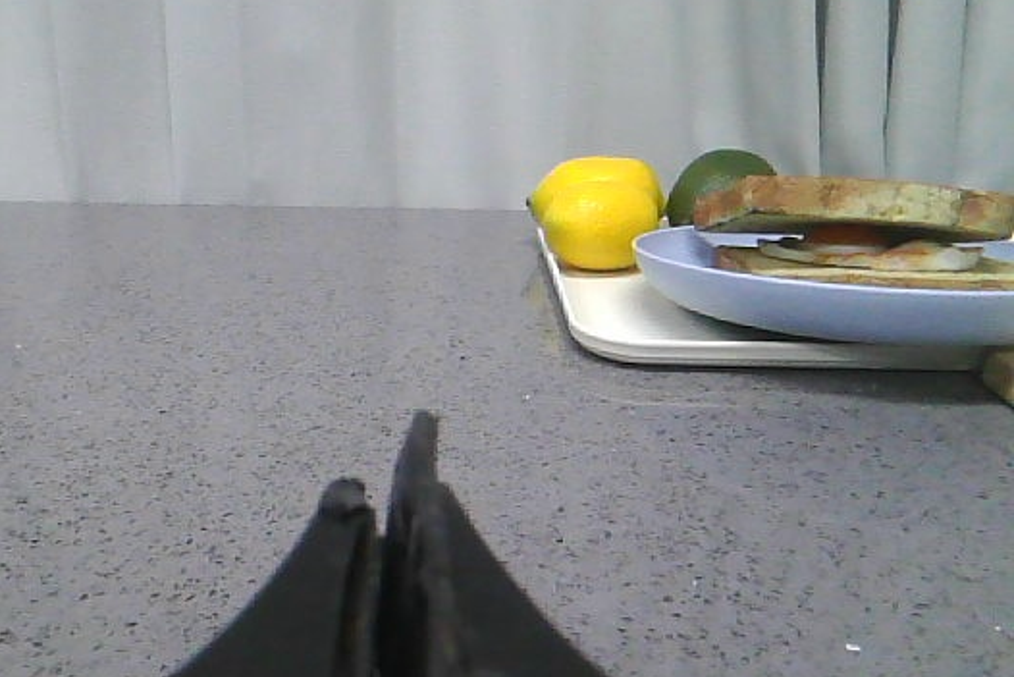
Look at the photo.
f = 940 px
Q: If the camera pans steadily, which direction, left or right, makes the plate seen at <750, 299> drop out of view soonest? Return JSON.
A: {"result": "left"}
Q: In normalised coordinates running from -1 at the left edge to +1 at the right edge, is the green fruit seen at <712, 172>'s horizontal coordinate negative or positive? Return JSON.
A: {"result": "positive"}
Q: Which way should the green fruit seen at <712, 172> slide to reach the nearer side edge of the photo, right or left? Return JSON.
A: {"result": "right"}
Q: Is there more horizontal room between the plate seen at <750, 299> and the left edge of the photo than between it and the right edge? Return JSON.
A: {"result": "yes"}
